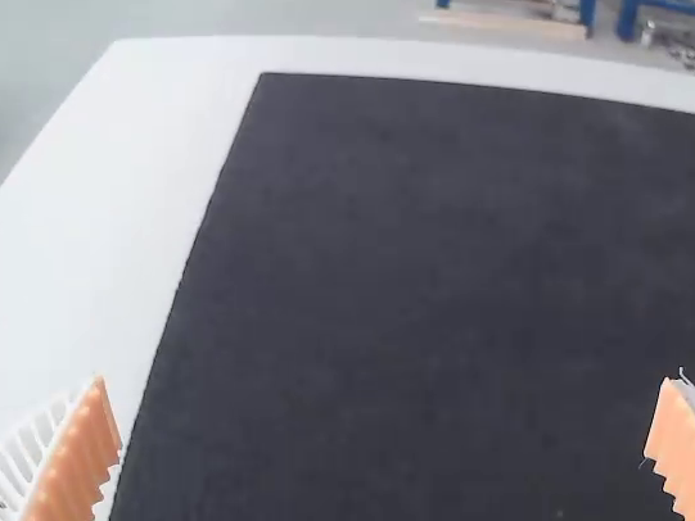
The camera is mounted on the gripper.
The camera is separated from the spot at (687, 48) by 3.509 m.
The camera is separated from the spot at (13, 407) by 0.475 m.
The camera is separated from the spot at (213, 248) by 0.622 m.
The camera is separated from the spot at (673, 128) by 0.847 m.
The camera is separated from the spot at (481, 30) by 3.421 m.
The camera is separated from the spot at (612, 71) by 0.985 m.
